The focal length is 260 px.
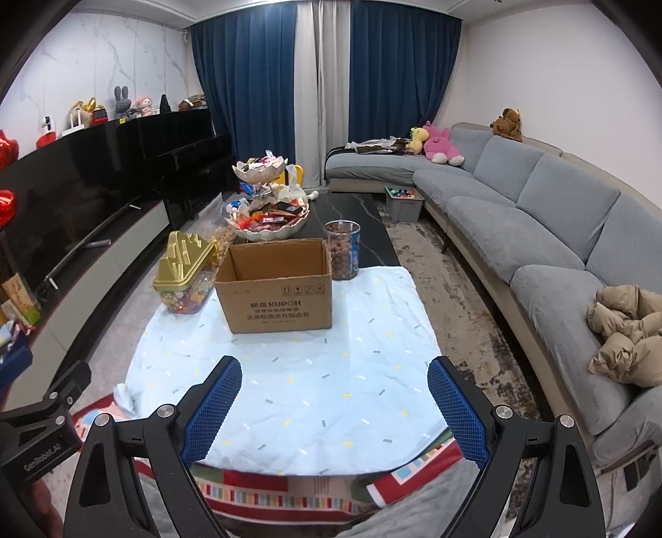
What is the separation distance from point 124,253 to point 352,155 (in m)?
1.932

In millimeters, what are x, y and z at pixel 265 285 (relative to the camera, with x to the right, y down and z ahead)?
(-131, 1, 469)

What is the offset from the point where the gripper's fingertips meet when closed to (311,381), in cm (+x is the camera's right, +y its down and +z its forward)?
(-4.6, 14.7, 33.1)

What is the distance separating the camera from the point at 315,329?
1.851 feet

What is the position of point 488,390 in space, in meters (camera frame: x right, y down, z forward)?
(0.605, 0.415, 0.811)

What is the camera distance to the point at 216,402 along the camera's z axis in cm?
8.6

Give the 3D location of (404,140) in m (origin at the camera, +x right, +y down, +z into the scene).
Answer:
(0.696, -1.455, 2.211)

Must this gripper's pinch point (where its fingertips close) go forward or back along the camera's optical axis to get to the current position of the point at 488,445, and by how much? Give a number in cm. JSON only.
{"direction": "back", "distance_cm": 7.0}

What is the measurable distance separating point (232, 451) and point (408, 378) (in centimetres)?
34.9

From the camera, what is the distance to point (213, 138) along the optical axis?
2.005 metres

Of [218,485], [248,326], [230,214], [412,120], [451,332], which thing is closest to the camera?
[218,485]

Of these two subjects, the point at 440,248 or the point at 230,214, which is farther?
the point at 440,248

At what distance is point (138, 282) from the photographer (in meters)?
1.375

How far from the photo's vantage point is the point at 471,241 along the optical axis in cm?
110.7

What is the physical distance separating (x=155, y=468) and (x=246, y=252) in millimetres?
574

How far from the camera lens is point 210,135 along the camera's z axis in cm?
236.9

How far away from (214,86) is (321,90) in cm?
124.7

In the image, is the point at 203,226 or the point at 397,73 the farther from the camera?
the point at 397,73

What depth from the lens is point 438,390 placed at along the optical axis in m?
0.101

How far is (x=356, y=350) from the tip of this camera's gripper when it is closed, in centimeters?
40.3

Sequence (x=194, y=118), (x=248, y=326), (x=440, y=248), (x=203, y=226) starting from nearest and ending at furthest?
(x=248, y=326) → (x=203, y=226) → (x=440, y=248) → (x=194, y=118)

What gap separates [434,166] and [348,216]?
4.623ft

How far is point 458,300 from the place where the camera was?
4.004ft

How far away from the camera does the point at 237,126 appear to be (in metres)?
2.240

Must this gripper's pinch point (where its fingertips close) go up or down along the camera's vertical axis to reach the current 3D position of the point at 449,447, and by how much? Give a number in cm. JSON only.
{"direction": "down", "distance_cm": 22.2}

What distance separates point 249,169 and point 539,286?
1.065m
